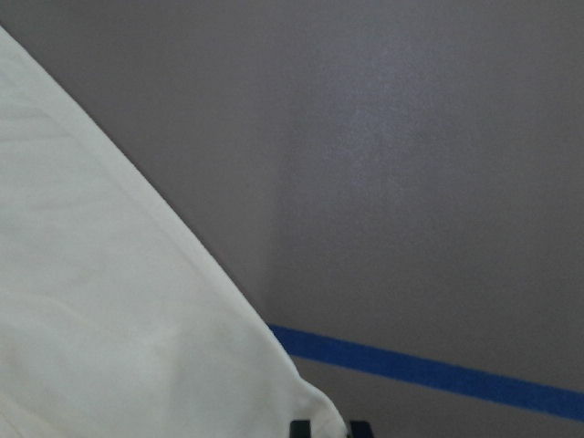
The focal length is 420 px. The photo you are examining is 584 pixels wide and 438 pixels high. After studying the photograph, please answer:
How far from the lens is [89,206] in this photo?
188mm

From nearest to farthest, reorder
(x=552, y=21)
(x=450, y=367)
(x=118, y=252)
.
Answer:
1. (x=450, y=367)
2. (x=118, y=252)
3. (x=552, y=21)

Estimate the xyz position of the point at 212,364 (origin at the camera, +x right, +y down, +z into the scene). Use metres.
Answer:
(-0.032, 0.058, 0.165)

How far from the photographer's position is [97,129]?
7.88 inches

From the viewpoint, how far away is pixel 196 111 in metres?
0.200

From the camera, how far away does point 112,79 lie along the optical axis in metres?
0.209

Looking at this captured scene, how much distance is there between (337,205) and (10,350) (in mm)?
148

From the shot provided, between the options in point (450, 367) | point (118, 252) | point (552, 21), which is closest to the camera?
point (450, 367)

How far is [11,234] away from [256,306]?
11.5 centimetres

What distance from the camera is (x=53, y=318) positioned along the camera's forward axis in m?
0.174

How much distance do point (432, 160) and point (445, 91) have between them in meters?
0.035

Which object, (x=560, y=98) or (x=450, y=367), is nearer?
(x=450, y=367)

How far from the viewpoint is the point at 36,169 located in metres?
0.196

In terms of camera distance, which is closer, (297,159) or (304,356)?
(304,356)

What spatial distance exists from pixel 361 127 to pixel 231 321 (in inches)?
4.04

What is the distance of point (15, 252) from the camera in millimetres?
184

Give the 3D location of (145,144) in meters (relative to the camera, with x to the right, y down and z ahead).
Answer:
(-0.069, -0.034, 0.197)

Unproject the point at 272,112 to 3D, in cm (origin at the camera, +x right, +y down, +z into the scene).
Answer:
(-1.0, -4.9, 19.7)

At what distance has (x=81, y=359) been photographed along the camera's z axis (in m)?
0.168

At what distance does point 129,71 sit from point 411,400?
0.642 feet

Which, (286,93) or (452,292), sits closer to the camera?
(452,292)

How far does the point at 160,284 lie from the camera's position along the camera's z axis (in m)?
0.176

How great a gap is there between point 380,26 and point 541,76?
0.078 metres
